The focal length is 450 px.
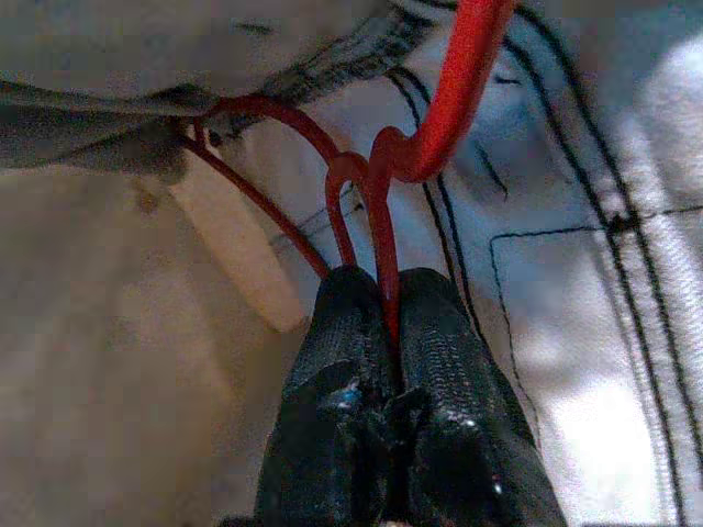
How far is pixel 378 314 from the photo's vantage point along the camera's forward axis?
0.075 meters

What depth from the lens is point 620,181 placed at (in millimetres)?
81

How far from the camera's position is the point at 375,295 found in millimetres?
80

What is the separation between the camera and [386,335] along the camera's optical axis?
7.3 centimetres

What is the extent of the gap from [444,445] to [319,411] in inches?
0.67

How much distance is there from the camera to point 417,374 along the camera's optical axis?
0.064 metres

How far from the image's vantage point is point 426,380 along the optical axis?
6.3 centimetres

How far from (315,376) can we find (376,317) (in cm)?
1.6

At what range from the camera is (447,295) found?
79 millimetres

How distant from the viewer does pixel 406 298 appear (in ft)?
0.260

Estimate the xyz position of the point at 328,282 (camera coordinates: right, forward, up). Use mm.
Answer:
(-4, 84, -4)

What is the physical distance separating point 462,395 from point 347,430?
0.054 feet

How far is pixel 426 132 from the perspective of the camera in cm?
5.8

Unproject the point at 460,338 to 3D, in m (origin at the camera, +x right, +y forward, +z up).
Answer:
(0.017, 0.069, -0.012)

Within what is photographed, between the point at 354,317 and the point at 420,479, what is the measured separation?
2.6 cm

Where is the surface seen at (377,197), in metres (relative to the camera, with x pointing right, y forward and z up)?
(0.005, 0.082, 0.012)

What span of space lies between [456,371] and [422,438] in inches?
0.42
